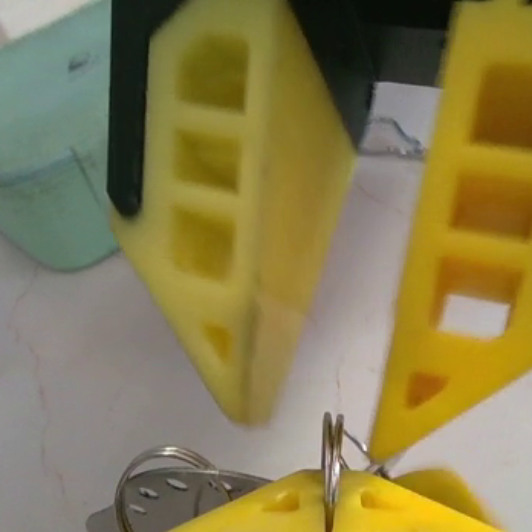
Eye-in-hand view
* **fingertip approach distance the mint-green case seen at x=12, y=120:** 361 millimetres.
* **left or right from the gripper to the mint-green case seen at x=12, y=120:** Left.
